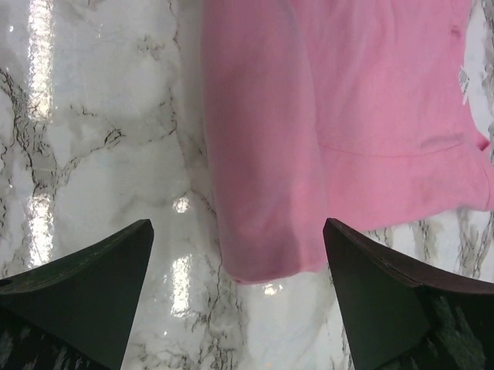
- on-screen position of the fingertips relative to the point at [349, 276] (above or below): above
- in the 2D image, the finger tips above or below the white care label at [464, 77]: below
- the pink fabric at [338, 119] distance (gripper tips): 141 mm
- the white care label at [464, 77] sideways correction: 215 mm right
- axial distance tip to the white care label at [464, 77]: 184 mm
